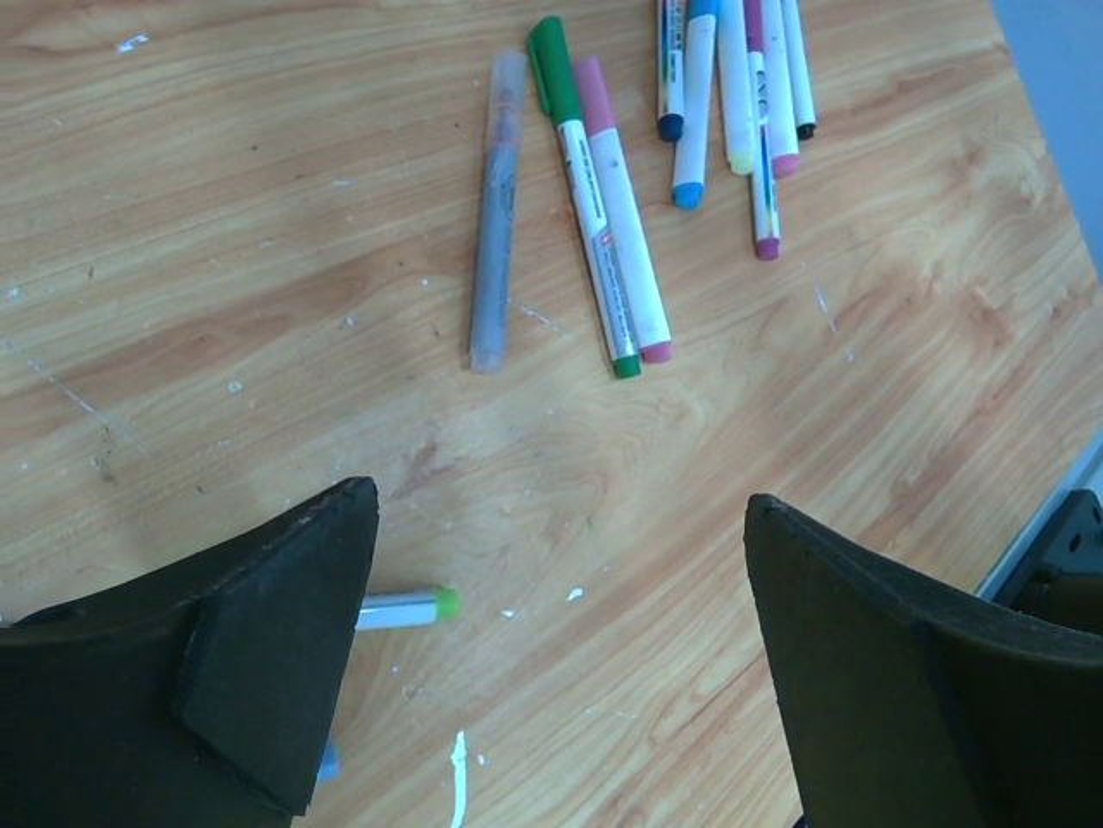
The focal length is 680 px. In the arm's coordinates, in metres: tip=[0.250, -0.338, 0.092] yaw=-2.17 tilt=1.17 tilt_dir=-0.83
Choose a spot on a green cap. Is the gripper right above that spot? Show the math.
Green cap: at (548, 59)
Where the gripper would land: (441, 524)
Gap right in the picture ≈ 0.023 m
Gap up in the picture ≈ 0.176 m
Picture right, in the arm's axes = (cos(yaw), sin(yaw)) = (cos(-2.17), sin(-2.17)) = (-0.564, -0.826)
Picture up, in the arm's axes = (-sin(yaw), cos(yaw)) = (0.826, -0.564)
Move = gap right · picture right + gap up · picture up = 0.023 · (-0.564, -0.826) + 0.176 · (0.826, -0.564) = (0.132, -0.118) m
New position = tip + move = (0.250, -0.338) + (0.132, -0.118) = (0.382, -0.456) m
Length of the move = √(0.132² + (-0.118)²) = 0.177 m
Lined up (within 0.02 m)? 0.177 ≥ 0.02, so no
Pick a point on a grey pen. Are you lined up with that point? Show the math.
Grey pen: at (507, 73)
Where the gripper would land: (441, 524)
Gap right in the picture ≈ 0.007 m
Gap up in the picture ≈ 0.161 m
Picture right, in the arm's axes = (cos(yaw), sin(yaw)) = (cos(-2.17), sin(-2.17)) = (-0.564, -0.826)
Picture up, in the arm's axes = (-sin(yaw), cos(yaw)) = (0.826, -0.564)
Move = gap right · picture right + gap up · picture up = 0.007 · (-0.564, -0.826) + 0.161 · (0.826, -0.564) = (0.129, -0.097) m
New position = tip + move = (0.250, -0.338) + (0.129, -0.097) = (0.379, -0.435) m
Length of the move = √(0.129² + (-0.097)²) = 0.161 m
Lined up (within 0.02 m)? 0.161 ≥ 0.02, so no
